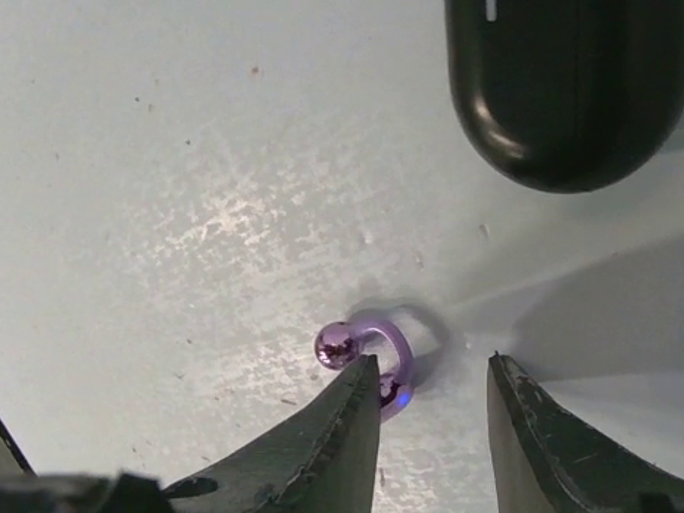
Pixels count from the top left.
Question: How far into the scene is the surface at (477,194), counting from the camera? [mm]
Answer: Around 133 millimetres.

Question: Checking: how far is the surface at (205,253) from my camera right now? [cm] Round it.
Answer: Around 20 centimetres.

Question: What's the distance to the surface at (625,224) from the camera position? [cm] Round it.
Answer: Around 12 centimetres.

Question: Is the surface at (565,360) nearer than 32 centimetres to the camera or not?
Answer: Yes.

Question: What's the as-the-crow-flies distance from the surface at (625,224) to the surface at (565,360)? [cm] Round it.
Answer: Around 4 centimetres.

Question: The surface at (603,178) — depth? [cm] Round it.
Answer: Around 10 centimetres.

